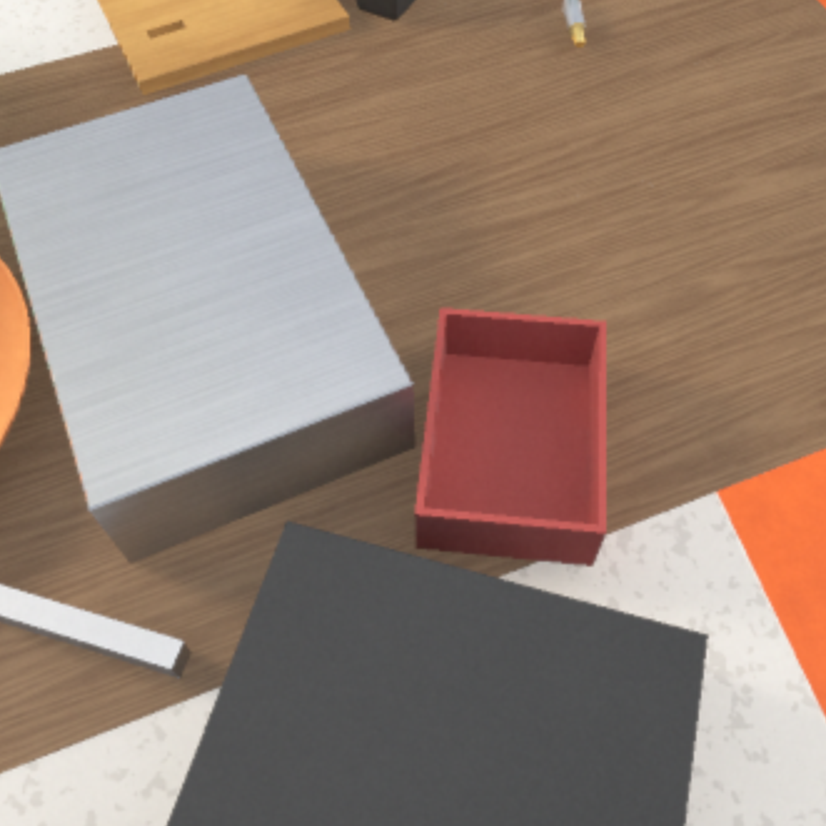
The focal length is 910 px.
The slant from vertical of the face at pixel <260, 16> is 90°.
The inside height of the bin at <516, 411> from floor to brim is 1.0 in.
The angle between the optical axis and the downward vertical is 31°.
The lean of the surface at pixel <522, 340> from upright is 0°.
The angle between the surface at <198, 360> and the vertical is 90°.
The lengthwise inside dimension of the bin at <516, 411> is 3.1 in.
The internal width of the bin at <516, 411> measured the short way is 2.2 in.
